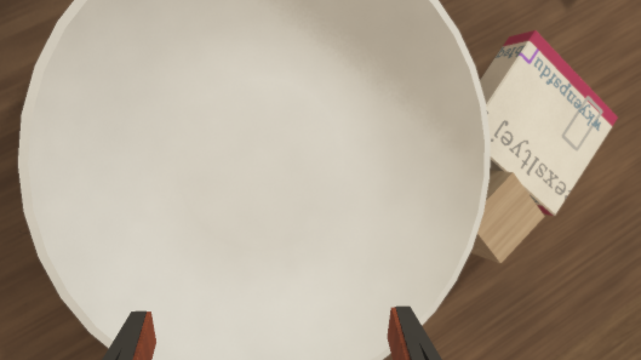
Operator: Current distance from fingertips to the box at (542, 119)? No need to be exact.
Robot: about 19 centimetres
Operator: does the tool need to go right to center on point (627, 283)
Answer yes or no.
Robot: yes
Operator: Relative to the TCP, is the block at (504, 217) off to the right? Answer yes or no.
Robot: yes
